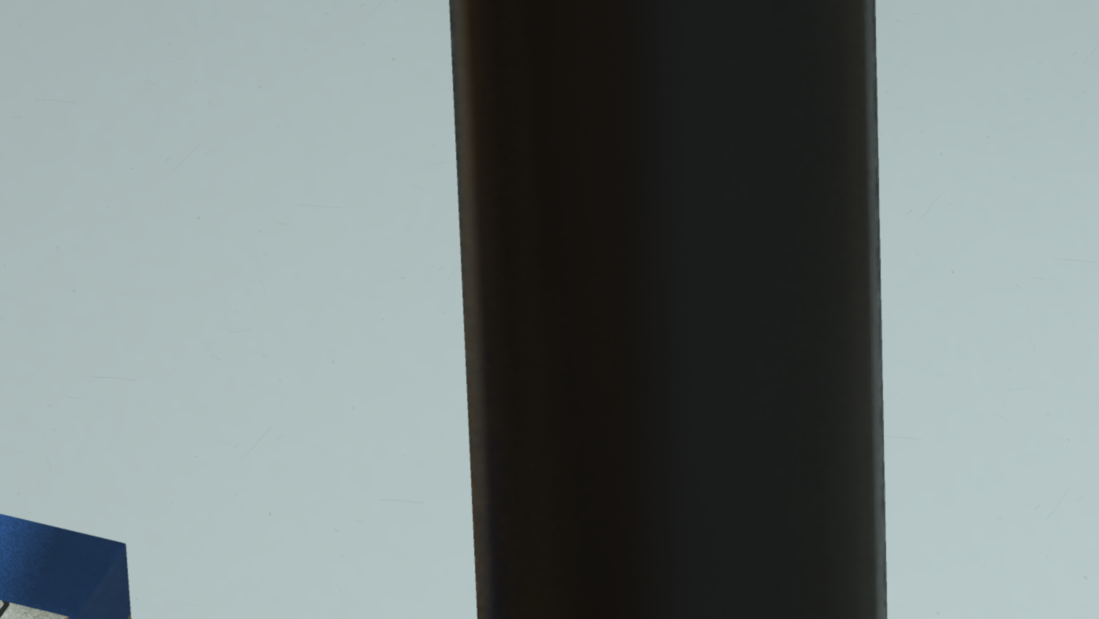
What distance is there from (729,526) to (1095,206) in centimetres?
178.1

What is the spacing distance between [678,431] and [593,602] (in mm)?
35

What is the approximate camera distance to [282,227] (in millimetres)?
2603

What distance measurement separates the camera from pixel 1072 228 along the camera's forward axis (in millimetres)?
2598

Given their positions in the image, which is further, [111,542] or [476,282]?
[111,542]

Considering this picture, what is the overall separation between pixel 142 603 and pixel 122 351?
7.61 inches

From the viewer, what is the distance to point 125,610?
1046mm

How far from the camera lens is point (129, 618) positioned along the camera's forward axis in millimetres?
1049

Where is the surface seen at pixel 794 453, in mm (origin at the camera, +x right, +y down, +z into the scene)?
(41, 24, 854)

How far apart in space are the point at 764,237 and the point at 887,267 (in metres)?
1.737

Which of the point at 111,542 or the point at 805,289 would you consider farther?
the point at 111,542

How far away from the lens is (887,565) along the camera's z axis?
2386 mm

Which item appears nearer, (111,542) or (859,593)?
(859,593)

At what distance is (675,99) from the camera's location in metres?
0.830

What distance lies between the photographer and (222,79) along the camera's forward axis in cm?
270.9

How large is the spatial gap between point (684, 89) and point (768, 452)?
0.214 ft

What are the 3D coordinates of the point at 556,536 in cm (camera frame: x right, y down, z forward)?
(0.1, 3.8, 85.9)

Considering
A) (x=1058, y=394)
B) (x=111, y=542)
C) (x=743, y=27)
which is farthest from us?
(x=1058, y=394)

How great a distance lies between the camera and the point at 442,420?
2.475 metres

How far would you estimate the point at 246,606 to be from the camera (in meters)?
2.365

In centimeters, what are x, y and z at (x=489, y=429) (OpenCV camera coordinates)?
(-1.0, 2.0, 86.7)

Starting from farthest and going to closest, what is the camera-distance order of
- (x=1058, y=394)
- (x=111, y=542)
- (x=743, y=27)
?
(x=1058, y=394), (x=111, y=542), (x=743, y=27)

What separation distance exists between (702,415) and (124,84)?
1881mm
